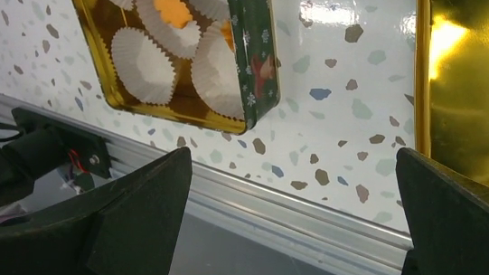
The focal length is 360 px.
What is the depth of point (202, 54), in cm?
30.6
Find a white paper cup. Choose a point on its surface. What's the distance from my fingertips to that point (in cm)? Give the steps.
Where the fingertips would meet: pixel (293, 156), depth ≈ 14.9 cm
White paper cup: pixel (145, 71), depth ≈ 35.1 cm
Ahead = object depth - fingertip depth = 35.1 - 14.9 = 20.2 cm
Right of the fingertips ≈ -14.8 cm
Down from the fingertips ≈ -6.0 cm
Total distance = √(ahead² + right² + down²) = √(20.2² + (-14.8)² + (-6.0)²) = 25.8 cm
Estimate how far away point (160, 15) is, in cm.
31.3
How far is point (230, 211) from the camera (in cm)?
42.8
